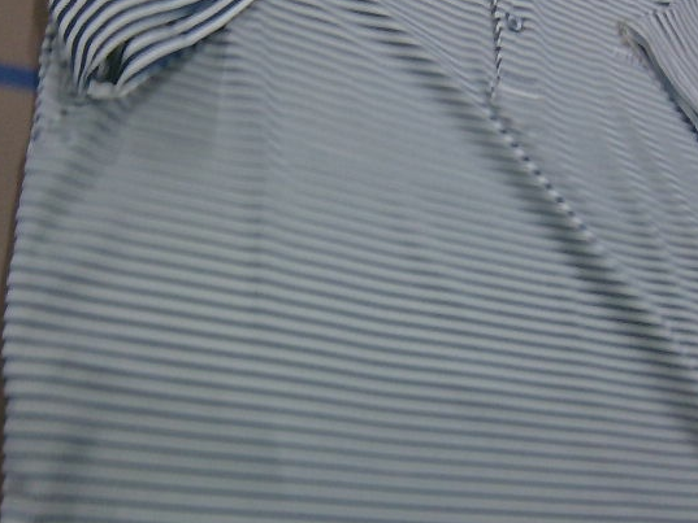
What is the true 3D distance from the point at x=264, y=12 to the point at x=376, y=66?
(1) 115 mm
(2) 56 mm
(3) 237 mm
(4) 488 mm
2
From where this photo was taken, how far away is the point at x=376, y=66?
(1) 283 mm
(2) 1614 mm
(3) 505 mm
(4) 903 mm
1
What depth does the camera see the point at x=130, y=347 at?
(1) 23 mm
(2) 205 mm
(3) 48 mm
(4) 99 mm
2
